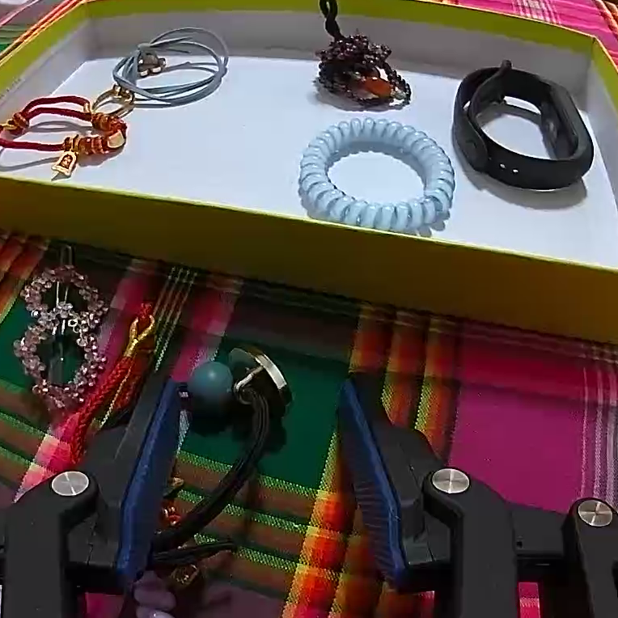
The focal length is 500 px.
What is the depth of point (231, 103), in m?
0.208
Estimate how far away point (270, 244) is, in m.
0.130
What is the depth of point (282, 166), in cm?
17.8
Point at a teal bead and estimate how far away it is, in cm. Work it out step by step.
Position in the image: (210, 378)
Edges: (210, 361), (210, 416)
Size in the image = 416 - 361 = 55 px
True size ≈ 1.4 cm
Distance from the camera = focal length · true size / size in the image = 500 · 1.4 / 55 = 12.7 cm
